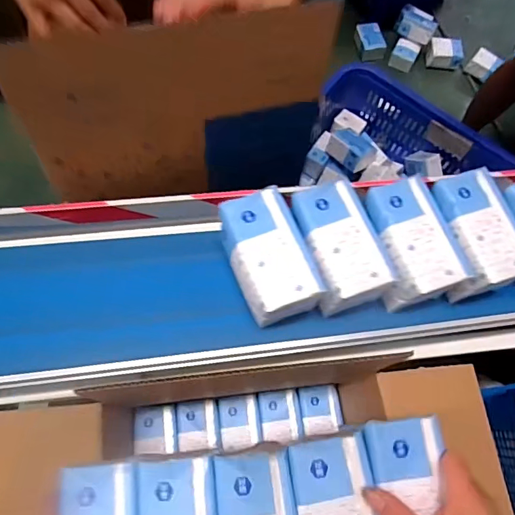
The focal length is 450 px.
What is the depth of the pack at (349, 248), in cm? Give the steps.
Endpoints: (327, 183), (361, 304)
Real span ≈ 13.3 cm
Span in the image = √((361 − 327)² + (304 − 183)²) = 126 px
Distance from the camera = focal length × real span ÷ span in the image = 450 × 13.3 ÷ 126 = 47.5 cm
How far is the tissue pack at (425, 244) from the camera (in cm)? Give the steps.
Endpoints: (392, 183), (433, 298)
Real span ≈ 13.1 cm
Span in the image = √((433 − 392)² + (298 − 183)²) = 122 px
Distance from the camera = focal length × real span ÷ span in the image = 450 × 13.1 ÷ 122 = 48.3 cm
